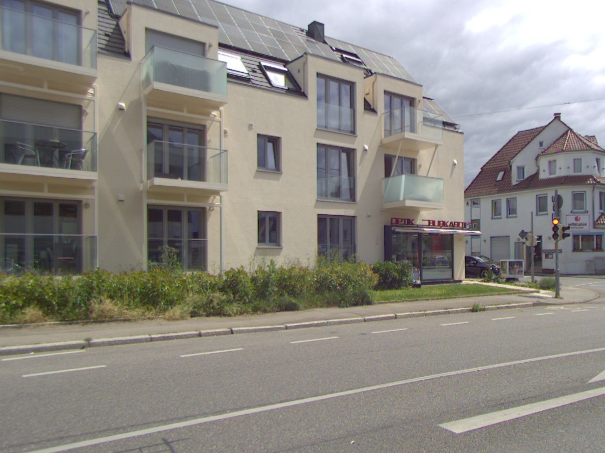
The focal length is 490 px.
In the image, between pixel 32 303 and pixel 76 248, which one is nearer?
pixel 32 303

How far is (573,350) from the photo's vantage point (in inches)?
297

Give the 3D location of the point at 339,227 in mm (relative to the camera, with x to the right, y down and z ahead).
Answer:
(1571, 72, 20629)

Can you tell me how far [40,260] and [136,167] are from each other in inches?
151

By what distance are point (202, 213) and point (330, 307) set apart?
6.37 metres

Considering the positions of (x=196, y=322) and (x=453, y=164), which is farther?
(x=453, y=164)

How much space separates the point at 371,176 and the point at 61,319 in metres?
13.9

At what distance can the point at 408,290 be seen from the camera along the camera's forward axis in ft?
55.7

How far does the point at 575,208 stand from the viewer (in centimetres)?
4003

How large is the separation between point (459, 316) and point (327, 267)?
13.7ft

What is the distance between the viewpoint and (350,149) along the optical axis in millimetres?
21087

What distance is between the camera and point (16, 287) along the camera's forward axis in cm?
1077

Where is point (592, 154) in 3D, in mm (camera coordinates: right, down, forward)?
(24867, -5981, 40625)

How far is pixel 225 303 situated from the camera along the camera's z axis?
41.1 ft

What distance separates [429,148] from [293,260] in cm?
1107

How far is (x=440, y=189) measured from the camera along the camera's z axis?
78.1ft

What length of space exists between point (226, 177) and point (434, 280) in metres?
11.3

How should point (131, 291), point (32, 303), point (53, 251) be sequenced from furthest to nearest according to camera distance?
1. point (53, 251)
2. point (131, 291)
3. point (32, 303)

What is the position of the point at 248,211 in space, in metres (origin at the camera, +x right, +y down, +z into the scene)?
(-1.95, -0.53, 18.18)

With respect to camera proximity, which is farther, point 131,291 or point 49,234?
point 49,234

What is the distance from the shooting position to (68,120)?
15410 millimetres

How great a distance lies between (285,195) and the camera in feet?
62.5

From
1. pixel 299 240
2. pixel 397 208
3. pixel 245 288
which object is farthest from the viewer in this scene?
pixel 397 208
